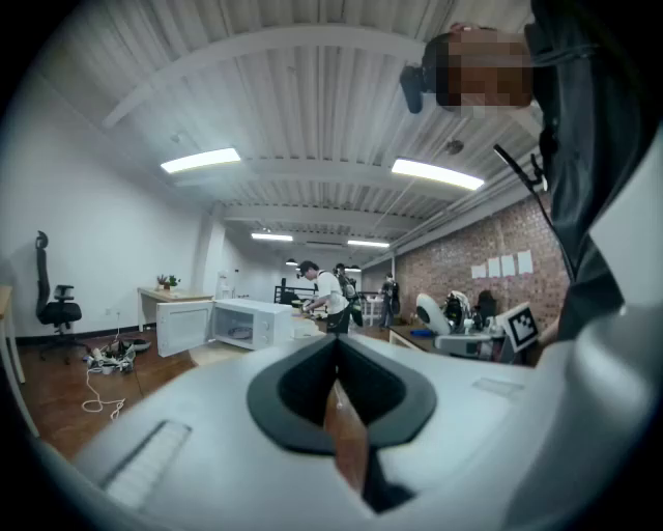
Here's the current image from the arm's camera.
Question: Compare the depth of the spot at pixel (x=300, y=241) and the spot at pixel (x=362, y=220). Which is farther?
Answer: the spot at pixel (x=300, y=241)

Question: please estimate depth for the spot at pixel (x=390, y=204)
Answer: 3.23 m

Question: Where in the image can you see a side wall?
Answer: (x=444, y=259)

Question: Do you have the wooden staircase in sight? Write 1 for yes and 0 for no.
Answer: 0

